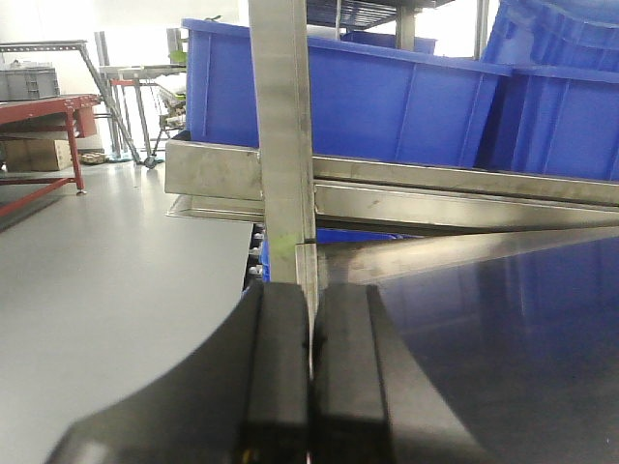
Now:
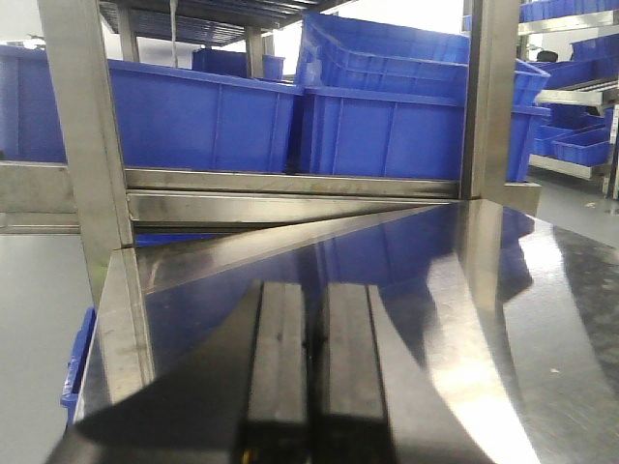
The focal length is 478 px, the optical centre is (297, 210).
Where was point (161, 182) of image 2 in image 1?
[347, 173]
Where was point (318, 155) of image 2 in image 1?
[526, 149]
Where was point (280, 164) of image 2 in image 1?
[473, 159]
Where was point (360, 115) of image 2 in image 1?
[587, 102]
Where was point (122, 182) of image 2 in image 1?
[311, 170]
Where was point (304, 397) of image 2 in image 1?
on the gripper
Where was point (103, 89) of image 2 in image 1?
[304, 66]
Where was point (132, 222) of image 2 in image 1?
[316, 216]
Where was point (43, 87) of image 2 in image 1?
[233, 65]
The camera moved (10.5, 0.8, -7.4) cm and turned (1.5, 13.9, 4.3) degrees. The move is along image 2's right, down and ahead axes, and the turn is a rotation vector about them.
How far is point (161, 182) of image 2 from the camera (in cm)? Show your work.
In image 1: (347, 173)
Lens distortion: small
Corrected for the turn = (347, 173) rotated by (-1.5, -13.9, -4.3) degrees = (228, 186)
Disparity in x = 228 - 161 = 67 px
Pixels from centre = 228 - 297 = -69 px
Depth = (focal length · move right - pixels from centre · move ahead) / disparity = (478 · 10.5 - (-69) · (-7.4)) / 67 = (5019 - 510.6) / 67 = 4508.4 / 67 = 67.3 cm
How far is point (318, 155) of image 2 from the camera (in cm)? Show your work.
In image 1: (526, 149)
Lens distortion: small
Corrected for the turn = (526, 149) rotated by (-1.5, -13.9, -4.3) degrees = (391, 155)
Disparity in x = 391 - 318 = 73 px
Pixels from centre = 391 - 297 = 94 px
Depth = (focal length · move right - pixels from centre · move ahead) / disparity = (478 · 10.5 - 94 · (-7.4)) / 73 = (5019 - (-695.6)) / 73 = 5714.6 / 73 = 78.3 cm
